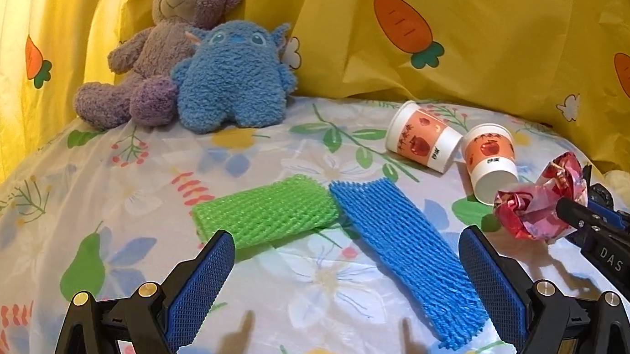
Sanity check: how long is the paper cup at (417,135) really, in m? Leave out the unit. 0.083
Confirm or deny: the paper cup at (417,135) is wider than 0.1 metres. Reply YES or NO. NO
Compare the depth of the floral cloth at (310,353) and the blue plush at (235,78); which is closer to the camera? floral cloth
